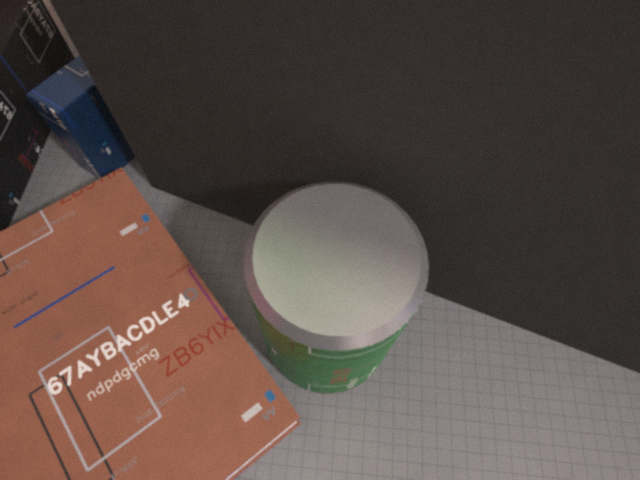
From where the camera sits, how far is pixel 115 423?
0.699ft

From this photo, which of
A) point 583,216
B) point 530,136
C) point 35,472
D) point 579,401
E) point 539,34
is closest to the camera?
point 539,34

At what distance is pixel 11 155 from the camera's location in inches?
11.67

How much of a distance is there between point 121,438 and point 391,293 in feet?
0.487

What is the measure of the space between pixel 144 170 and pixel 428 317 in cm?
21.0

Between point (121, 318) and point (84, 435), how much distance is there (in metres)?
0.058

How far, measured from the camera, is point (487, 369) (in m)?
0.263

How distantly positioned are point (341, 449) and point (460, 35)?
20.9cm

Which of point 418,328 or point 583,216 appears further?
point 418,328

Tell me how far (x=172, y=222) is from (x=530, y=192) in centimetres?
22.5

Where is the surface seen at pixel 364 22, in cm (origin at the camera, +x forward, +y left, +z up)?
(14.1, -1.4, 6.9)

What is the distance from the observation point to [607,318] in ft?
0.749

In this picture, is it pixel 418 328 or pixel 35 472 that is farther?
pixel 418 328

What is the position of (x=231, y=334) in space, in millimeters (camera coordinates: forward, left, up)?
(234, 47, -50)

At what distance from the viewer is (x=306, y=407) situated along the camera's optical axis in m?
0.251

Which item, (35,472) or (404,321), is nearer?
(404,321)

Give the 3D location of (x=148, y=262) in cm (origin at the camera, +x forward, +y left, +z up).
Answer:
(25.2, 9.8, -1.3)

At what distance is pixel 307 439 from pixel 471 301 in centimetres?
12.6

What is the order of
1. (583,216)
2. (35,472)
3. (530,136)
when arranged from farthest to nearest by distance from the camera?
(35,472) → (583,216) → (530,136)

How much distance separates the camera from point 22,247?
255mm

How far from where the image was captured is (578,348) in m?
0.268

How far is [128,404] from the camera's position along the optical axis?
0.217 meters

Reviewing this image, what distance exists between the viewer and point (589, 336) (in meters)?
0.251
